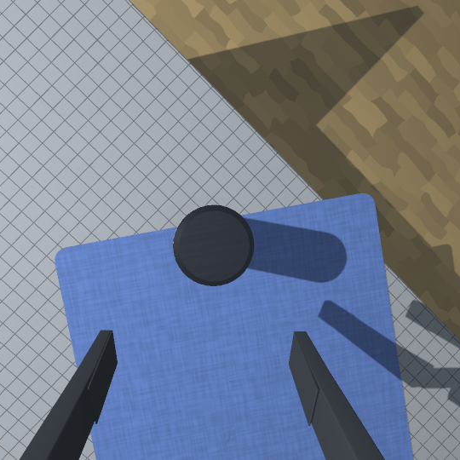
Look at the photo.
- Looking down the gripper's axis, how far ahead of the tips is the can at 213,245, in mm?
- about 64 millimetres
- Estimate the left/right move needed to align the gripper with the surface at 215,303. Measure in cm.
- right: 1.4 centimetres
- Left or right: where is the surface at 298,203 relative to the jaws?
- right
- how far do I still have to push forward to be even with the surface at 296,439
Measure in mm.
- about 111 millimetres
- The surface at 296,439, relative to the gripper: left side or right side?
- right
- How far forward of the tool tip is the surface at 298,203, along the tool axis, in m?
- about 0.211 metres
